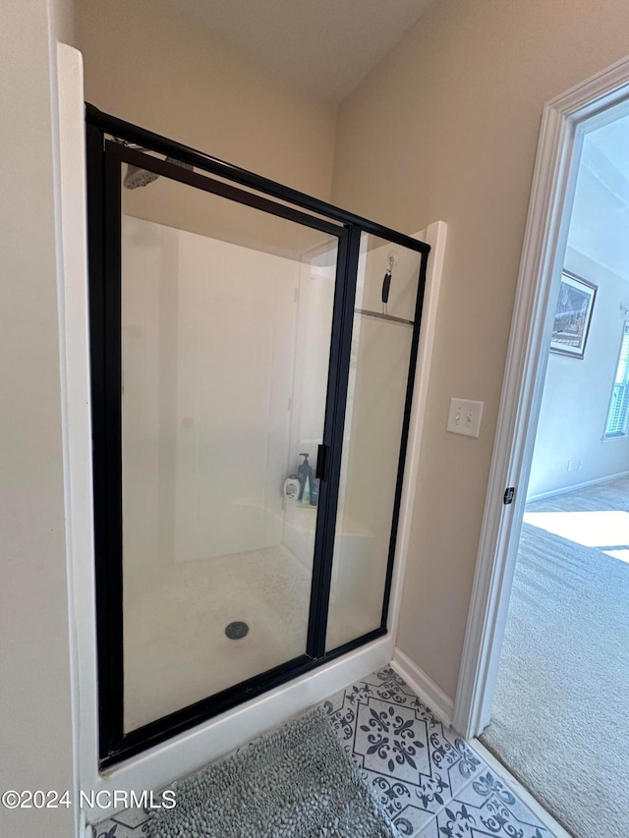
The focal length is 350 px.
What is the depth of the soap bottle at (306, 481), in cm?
203.7
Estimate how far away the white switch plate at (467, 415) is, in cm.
127.3
